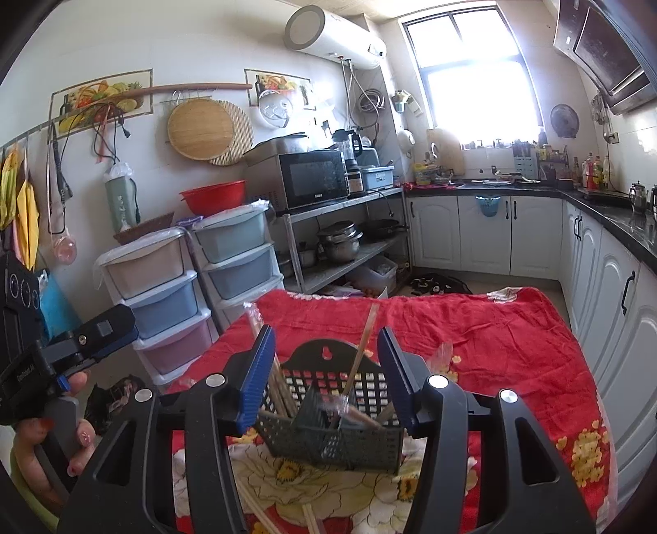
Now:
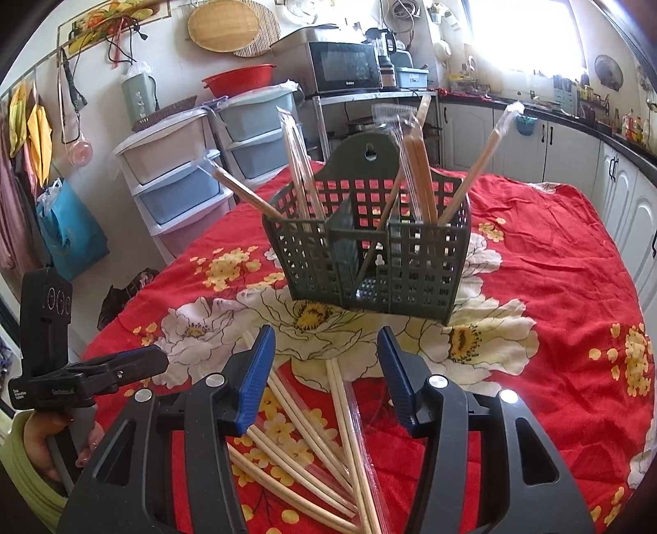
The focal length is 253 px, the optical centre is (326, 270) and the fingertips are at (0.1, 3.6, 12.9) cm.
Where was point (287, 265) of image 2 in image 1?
[265, 436]
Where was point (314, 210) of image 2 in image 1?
[284, 395]
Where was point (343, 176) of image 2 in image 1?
[305, 368]
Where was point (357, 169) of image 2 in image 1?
[317, 364]
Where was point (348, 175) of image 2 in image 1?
[309, 368]
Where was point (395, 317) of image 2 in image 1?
[354, 473]
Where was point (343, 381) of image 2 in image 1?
[316, 519]
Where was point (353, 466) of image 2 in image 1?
out of view
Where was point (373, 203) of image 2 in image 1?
[331, 387]
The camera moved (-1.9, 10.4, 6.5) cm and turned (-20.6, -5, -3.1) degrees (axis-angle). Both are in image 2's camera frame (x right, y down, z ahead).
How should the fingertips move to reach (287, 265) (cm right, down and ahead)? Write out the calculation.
In image 1: (265, 436)
Lens distortion: too large to triangulate
Depth by eye ~ 25.5 cm
Right of the camera = (x - centre x) * depth / focal length = (287 - 326) * 25.5 / 253 = -3.9 cm
Down from the camera = (y - centre y) * depth / focal length = (265 - 270) * 25.5 / 253 = -0.5 cm
Offset = (right, down, depth) - fingertips = (-3.9, -0.5, 25.5) - (0.1, 3.6, 12.9) = (-4.0, -4.1, 12.6) cm
Would the fingertips close on that exact spot? no
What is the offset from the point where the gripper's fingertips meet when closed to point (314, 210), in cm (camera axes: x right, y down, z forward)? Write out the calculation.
In image 1: (284, 395)
Lens distortion: too large to triangulate
Depth by eye ~ 25.8 cm
Right of the camera = (x - centre x) * depth / focal length = (314 - 326) * 25.8 / 253 = -1.2 cm
Down from the camera = (y - centre y) * depth / focal length = (210 - 270) * 25.8 / 253 = -6.1 cm
Offset = (right, down, depth) - fingertips = (-1.2, -6.1, 25.8) - (0.1, 3.6, 12.9) = (-1.3, -9.7, 12.9) cm
Would the fingertips close on that exact spot? no
